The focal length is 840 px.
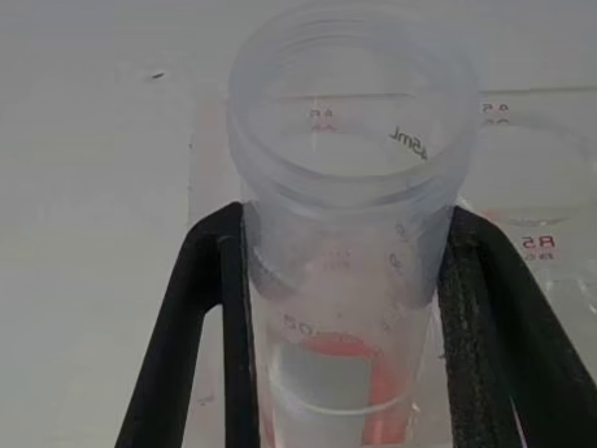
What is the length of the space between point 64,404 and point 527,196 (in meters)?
0.149

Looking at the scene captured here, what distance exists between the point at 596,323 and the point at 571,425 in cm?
15.0

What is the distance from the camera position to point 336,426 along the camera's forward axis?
0.445ft

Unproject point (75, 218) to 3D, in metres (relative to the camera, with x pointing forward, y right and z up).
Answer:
(0.255, -0.068, 0.001)

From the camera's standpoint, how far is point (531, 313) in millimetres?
101

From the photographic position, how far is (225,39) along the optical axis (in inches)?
12.34

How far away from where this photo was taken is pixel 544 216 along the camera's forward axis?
0.254 metres

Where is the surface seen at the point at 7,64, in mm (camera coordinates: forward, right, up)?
(305, -106, 58)

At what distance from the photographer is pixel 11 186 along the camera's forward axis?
0.265 meters

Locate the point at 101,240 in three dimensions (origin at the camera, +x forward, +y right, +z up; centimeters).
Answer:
(25.0, -5.9, -0.5)

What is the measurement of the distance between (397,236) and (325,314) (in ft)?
0.056

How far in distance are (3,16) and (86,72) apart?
0.051 meters

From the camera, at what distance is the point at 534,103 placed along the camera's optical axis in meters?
0.289

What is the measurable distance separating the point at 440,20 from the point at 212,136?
0.103 m

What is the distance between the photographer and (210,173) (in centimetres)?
26.8

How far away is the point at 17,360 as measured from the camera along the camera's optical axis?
222 mm

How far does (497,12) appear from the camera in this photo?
32.5 centimetres

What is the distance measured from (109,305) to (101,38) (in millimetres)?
124
